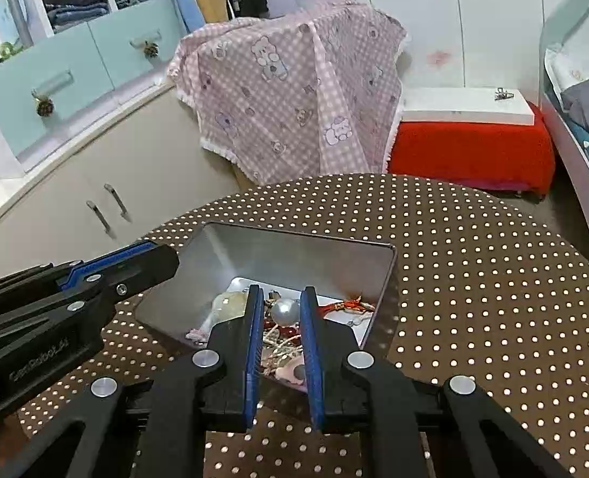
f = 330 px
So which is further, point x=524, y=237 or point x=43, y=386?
Point x=524, y=237.
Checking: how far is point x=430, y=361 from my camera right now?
18.9 cm.
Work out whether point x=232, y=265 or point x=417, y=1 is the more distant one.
Point x=417, y=1.
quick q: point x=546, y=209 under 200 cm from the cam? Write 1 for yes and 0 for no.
1
